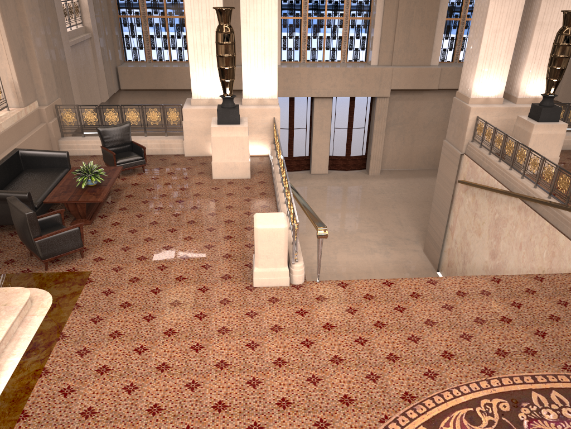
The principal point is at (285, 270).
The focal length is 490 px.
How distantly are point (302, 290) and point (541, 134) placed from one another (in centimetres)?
623

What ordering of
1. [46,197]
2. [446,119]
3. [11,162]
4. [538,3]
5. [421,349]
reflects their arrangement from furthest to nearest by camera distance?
[446,119] → [538,3] → [11,162] → [46,197] → [421,349]

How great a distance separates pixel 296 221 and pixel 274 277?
72 centimetres

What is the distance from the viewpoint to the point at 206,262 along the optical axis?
21.3 feet

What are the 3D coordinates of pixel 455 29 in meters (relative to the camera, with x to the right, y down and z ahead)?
(5.69, -8.06, 16.42)

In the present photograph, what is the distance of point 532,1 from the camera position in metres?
9.76

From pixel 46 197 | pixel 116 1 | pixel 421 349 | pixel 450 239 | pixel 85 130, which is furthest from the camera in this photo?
pixel 116 1

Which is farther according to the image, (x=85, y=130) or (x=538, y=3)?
(x=85, y=130)

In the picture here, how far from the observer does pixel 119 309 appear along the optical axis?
558 cm

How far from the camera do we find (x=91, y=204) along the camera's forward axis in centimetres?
786

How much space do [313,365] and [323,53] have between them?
46.9ft

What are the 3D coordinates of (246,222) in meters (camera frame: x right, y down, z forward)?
(-0.60, -0.75, 7.56)

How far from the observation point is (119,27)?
15.5 meters

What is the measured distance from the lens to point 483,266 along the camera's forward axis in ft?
32.4

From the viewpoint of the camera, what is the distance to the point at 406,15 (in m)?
15.5

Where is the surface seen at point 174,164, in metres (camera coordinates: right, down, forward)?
(-2.21, -2.11, 9.76)

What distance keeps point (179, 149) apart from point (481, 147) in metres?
6.24

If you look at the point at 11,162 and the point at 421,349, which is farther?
the point at 11,162

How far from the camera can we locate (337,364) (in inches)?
191

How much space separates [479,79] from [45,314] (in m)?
9.27

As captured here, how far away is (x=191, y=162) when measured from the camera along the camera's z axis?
388 inches

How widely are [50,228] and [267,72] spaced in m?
5.40

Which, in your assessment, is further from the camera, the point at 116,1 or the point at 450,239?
the point at 116,1
